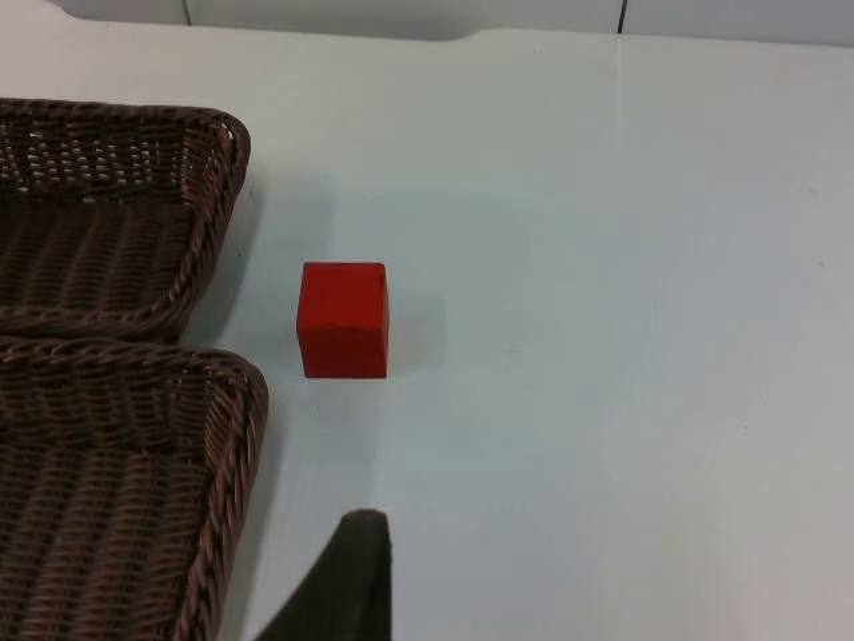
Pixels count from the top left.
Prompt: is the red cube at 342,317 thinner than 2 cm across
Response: Nope.

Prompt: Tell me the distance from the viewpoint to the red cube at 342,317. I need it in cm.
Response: 44.8 cm.

